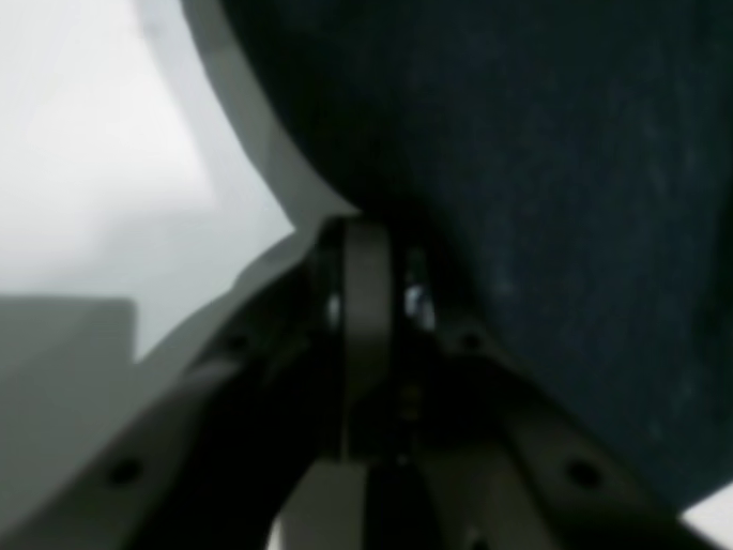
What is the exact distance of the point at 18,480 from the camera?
105 mm

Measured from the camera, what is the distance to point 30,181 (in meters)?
0.096

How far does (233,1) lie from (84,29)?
2.5cm

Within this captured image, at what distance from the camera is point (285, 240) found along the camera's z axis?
11.1 cm

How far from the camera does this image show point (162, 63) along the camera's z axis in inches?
3.92

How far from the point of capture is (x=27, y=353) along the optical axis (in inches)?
4.01

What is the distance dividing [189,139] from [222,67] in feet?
0.046

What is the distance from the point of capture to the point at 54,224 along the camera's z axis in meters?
0.099

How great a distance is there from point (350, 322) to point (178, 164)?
0.043 metres

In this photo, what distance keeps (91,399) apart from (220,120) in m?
0.056

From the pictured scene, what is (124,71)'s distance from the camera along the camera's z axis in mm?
98

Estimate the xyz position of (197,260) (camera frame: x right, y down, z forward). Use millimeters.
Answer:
(-31, -3, 107)

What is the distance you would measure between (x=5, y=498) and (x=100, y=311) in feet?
0.125

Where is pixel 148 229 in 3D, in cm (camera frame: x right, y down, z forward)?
(-3.9, -0.8, 10.4)

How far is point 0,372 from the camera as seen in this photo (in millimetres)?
101

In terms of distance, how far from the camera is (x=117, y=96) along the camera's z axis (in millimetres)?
98

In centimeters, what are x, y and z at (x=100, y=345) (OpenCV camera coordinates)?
(-4.8, 1.3, 10.5)
